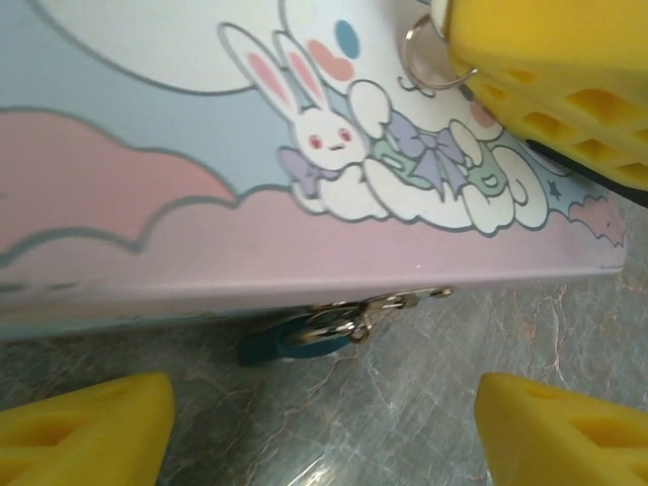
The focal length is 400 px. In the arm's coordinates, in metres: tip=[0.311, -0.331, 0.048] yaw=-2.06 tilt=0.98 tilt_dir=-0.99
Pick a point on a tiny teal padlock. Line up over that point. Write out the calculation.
Tiny teal padlock: pixel (292, 343)
Where the gripper would land: (257, 392)
Error right in the picture ≈ -0.007 m (as if seen from straight overhead; perspective puts the point's pixel right of the landing spot)
Error up in the picture ≈ 0.011 m
Picture right, in the arm's axes = (cos(yaw), sin(yaw)) = (cos(-2.06), sin(-2.06)) = (-0.470, -0.883)
Picture up, in the arm's axes = (-sin(yaw), cos(yaw)) = (0.883, -0.470)
Move = error right × picture right + error up × picture up = -0.007 × (-0.470, -0.883) + 0.011 × (0.883, -0.470) = (0.013, 0.001) m
Target = tip + move = (0.311, -0.331) + (0.013, 0.001) = (0.324, -0.330) m
Length of the move = √(0.013² + 0.001²) = 0.013 m
Lined up before the move (within 0.02 m)? 0.013 < 0.02, so yes
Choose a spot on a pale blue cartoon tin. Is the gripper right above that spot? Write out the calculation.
Pale blue cartoon tin: pixel (204, 203)
Where the gripper would land: (257, 392)
Error right in the picture ≈ -0.044 m
Error up in the picture ≈ 0.021 m
Picture right, in the arm's axes = (cos(yaw), sin(yaw)) = (cos(-2.06), sin(-2.06)) = (-0.470, -0.883)
Picture up, in the arm's axes = (-sin(yaw), cos(yaw)) = (0.883, -0.470)
Move = error right × picture right + error up × picture up = -0.044 × (-0.470, -0.883) + 0.021 × (0.883, -0.470) = (0.039, 0.029) m
Target = tip + move = (0.311, -0.331) + (0.039, 0.029) = (0.350, -0.302) m
Length of the move = √(0.039² + 0.029²) = 0.049 m
Lined up (within 0.02 m)? 0.049 ≥ 0.02, so no
